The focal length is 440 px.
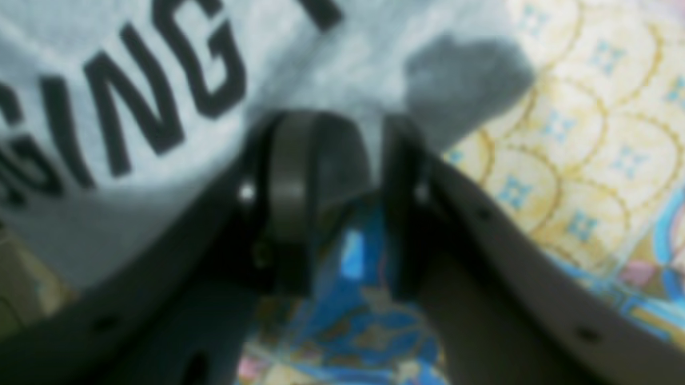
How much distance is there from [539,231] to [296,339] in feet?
0.342

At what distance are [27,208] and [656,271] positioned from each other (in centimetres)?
23.6

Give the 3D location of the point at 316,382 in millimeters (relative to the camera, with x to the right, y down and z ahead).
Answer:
(-11, 79, 187)

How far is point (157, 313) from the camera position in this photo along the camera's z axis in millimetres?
62

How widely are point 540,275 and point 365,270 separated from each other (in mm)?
110

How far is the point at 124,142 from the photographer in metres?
0.157

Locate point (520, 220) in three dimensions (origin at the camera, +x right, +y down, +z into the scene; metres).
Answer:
(0.066, 0.010, 0.163)

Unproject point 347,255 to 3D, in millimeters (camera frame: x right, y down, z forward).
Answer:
(2, 24, 172)

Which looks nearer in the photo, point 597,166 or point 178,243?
point 178,243

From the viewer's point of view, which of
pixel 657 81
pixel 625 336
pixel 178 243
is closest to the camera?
pixel 625 336

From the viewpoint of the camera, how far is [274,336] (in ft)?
0.600

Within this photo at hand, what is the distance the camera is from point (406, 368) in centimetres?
18.3

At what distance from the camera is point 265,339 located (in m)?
0.183

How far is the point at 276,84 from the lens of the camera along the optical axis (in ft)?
0.492

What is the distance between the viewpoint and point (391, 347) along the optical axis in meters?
0.181

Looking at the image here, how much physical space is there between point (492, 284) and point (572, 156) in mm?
110

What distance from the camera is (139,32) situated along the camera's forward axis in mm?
146

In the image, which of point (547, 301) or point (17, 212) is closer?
point (547, 301)

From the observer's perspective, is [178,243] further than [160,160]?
No

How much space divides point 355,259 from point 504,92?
0.082 meters

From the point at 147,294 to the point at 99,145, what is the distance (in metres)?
0.114

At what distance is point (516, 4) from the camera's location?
14.5cm

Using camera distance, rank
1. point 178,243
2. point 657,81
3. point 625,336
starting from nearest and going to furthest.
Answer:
1. point 625,336
2. point 178,243
3. point 657,81
